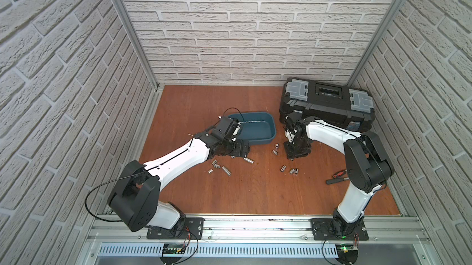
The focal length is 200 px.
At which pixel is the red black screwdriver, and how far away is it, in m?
(338, 177), 0.876 m
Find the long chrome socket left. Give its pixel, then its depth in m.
(225, 169), 0.895 m
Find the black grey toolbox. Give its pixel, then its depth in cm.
(345, 104), 91.2 cm
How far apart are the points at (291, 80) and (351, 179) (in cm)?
58.2
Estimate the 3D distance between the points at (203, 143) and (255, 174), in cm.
39.6
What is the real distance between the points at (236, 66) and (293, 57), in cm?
32.5
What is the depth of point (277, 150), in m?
0.966
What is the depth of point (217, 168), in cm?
89.9
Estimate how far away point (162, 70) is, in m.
1.183
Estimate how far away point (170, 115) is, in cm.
109.1
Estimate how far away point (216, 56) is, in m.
1.117
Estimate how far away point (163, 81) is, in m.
1.255
